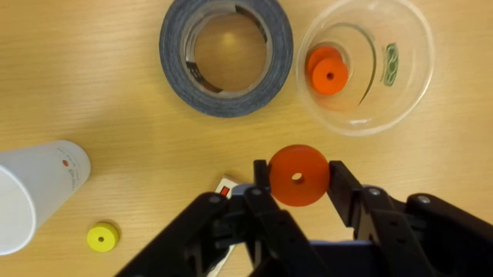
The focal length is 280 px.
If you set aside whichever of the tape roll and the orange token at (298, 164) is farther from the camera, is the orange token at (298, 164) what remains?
Yes.
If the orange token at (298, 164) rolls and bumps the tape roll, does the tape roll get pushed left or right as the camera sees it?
Left.
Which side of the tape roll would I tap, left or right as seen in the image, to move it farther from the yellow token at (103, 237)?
Left.
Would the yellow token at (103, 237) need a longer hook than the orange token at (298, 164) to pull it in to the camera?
Yes.
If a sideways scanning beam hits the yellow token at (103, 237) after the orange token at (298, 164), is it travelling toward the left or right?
Left.
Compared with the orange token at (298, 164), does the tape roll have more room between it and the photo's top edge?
No.
